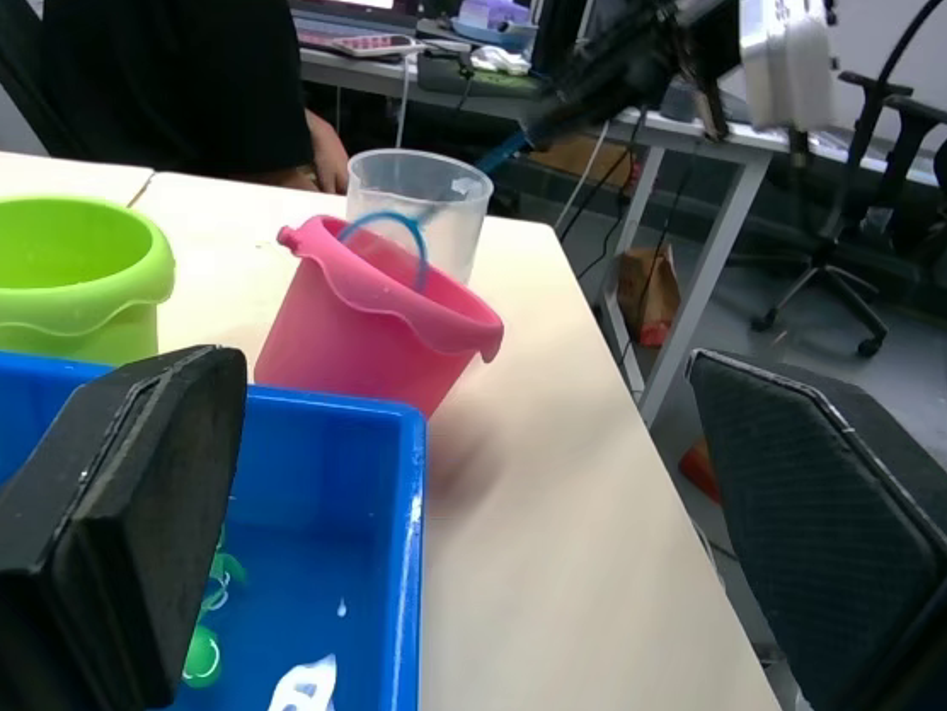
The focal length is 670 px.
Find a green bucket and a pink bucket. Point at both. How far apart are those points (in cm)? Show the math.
Green bucket: at (67, 297), depth ≈ 27.4 cm
Pink bucket: at (355, 331), depth ≈ 30.5 cm
Offset in the image plane ≈ 11.6 cm
Depth offset = 30.5 - 27.4 = 3.1 cm
Distance = √(offset in the image plane² + depth offset²) = √(11.6² + 3.1²) = 12.0 cm
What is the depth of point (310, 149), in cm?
92.8
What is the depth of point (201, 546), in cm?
8.1
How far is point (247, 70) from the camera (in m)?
0.858
